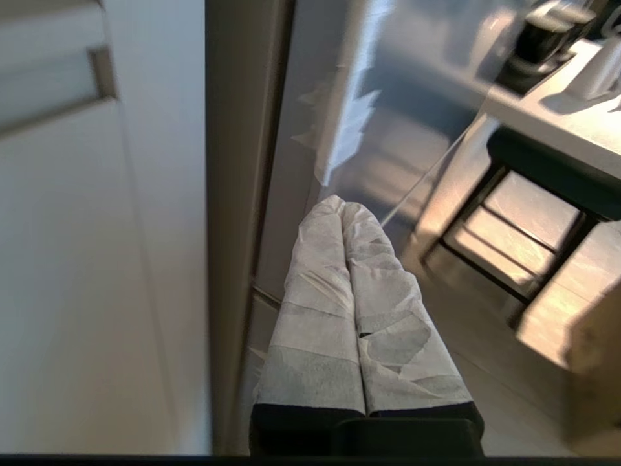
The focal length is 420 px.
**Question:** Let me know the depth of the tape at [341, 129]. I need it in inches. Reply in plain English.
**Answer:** Looks like 11.2 in.

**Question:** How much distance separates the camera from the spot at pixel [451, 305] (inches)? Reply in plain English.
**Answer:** The camera is 59.7 in from the spot at pixel [451, 305].

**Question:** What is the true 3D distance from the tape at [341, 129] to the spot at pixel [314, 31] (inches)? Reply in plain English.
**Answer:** Straight line: 2.5 in.

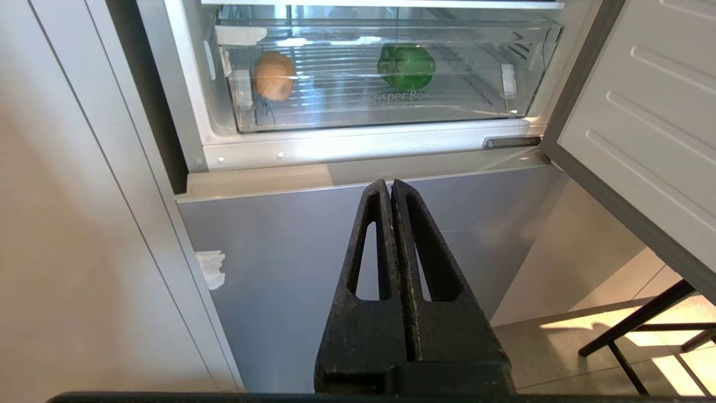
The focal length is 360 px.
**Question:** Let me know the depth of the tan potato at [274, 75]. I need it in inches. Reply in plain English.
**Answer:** Looks like 19.1 in.

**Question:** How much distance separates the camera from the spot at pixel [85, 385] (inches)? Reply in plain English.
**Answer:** The camera is 32.4 in from the spot at pixel [85, 385].

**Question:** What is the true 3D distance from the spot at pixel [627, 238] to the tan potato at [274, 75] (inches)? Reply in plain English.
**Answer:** Straight line: 34.2 in.

